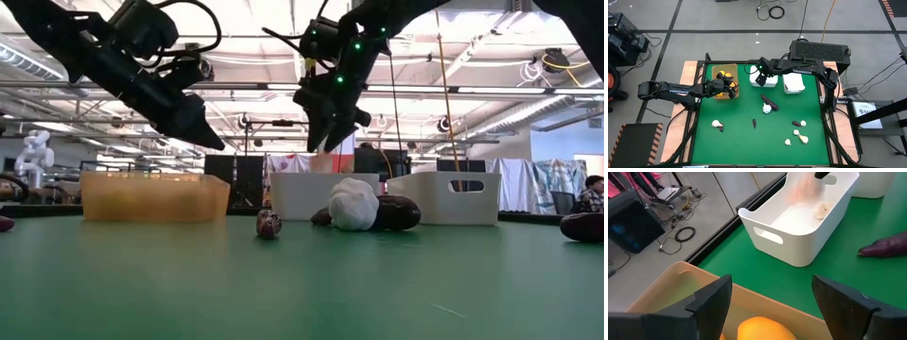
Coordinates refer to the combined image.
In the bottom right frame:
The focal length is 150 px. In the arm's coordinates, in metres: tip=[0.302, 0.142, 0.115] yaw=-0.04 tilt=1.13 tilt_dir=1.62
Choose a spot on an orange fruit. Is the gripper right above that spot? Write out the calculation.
Orange fruit: at (762, 330)
Where the gripper would land: (781, 323)
Gap right in the picture: about -0.021 m
Gap up in the picture: about -0.007 m
Picture right, in the arm's axes = (cos(yaw), sin(yaw)) = (cos(-0.04), sin(-0.04)) = (0.999, -0.040)
Picture up, in the arm's axes = (-sin(yaw), cos(yaw)) = (0.040, 0.999)
Move = gap right * picture right + gap up * picture up = -0.021 * (0.999, -0.040) + (-0.007) * (0.040, 0.999) = (-0.021, -0.006) m
New position = tip + move = (0.302, 0.142) + (-0.021, -0.006) = (0.281, 0.136) m
Distance to move = sqrt((-0.021)^2 + (-0.006)^2) = 0.022 m
Lined up (within 0.02 m)? 0.022 >= 0.02, so no
